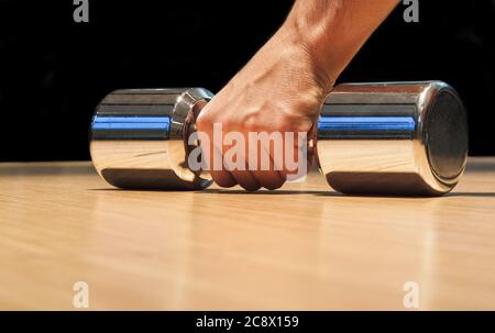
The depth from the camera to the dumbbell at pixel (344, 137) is 97.8 cm.
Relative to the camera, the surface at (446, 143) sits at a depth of 98.2 cm.
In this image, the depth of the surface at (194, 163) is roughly 106.9 cm.
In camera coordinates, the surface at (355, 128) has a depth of 97.9 cm.
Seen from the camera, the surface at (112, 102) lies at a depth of 109.1 cm.
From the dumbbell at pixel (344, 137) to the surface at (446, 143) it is 8.0 cm.
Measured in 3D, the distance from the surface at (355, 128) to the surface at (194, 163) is 16.0 cm.
